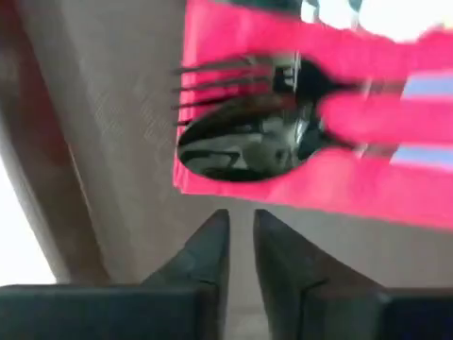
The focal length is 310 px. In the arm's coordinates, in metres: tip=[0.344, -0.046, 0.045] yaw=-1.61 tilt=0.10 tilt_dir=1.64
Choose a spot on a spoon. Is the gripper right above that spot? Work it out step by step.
Spoon: at (238, 150)
Going straight down, the gripper lands at: (246, 193)
Offset right in the picture ≈ -0.004 m
Offset up in the picture ≈ 0.023 m
Picture right, in the arm's axes = (cos(yaw), sin(yaw)) = (cos(-1.61), sin(-1.61)) = (-0.039, -0.999)
Picture up, in the arm's axes = (-sin(yaw), cos(yaw)) = (0.999, -0.039)
Move = offset right * picture right + offset up * picture up = -0.004 * (-0.039, -0.999) + 0.023 * (0.999, -0.039) = (0.023, 0.003) m
Target = tip + move = (0.344, -0.046) + (0.023, 0.003) = (0.367, -0.043) m
Length of the move = sqrt(0.023^2 + 0.003^2) = 0.023 m
Lined up (within 0.02 m)? 0.023 >= 0.02, so no
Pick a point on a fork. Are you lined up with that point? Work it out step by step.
Fork: at (312, 79)
Going straight down, the gripper lands at: (246, 193)
Offset right in the picture ≈ 0.023 m
Offset up in the picture ≈ 0.049 m
Picture right, in the arm's axes = (cos(yaw), sin(yaw)) = (cos(-1.61), sin(-1.61)) = (-0.039, -0.999)
Picture up, in the arm's axes = (-sin(yaw), cos(yaw)) = (0.999, -0.039)
Move = offset right * picture right + offset up * picture up = 0.023 * (-0.039, -0.999) + 0.049 * (0.999, -0.039) = (0.048, -0.025) m
Target = tip + move = (0.344, -0.046) + (0.048, -0.025) = (0.392, -0.071) m
Length of the move = sqrt(0.048^2 + (-0.025)^2) = 0.054 m
Lined up (within 0.02 m)? 0.054 >= 0.02, so no
